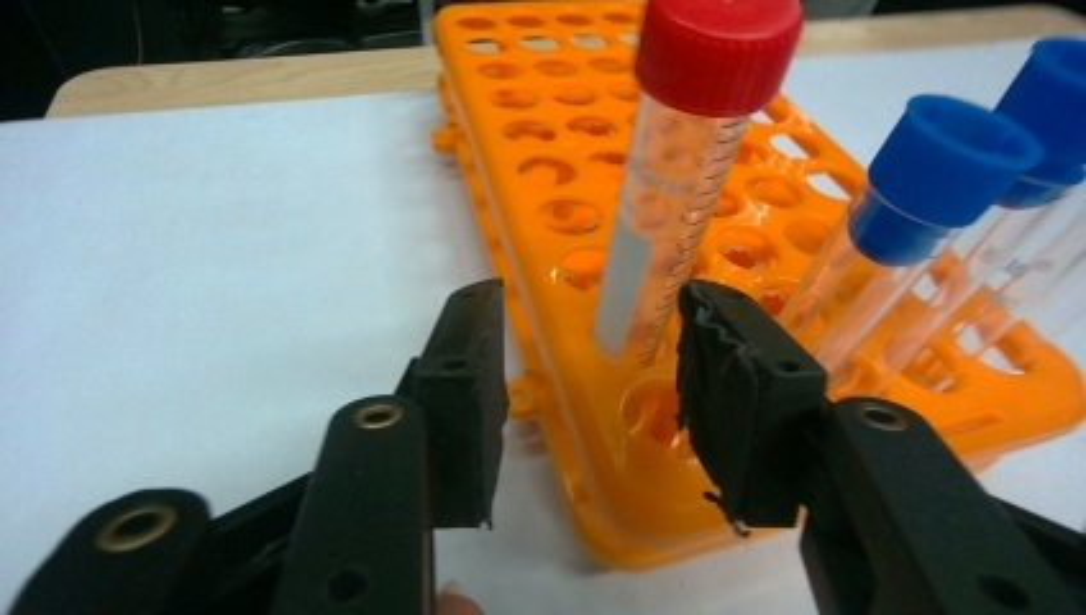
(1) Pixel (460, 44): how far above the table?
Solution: around 48 mm
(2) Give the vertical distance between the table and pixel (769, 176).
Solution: around 48 mm
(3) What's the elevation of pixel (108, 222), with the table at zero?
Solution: around 0 mm
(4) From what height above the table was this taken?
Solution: around 148 mm
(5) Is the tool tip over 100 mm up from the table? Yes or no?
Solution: no
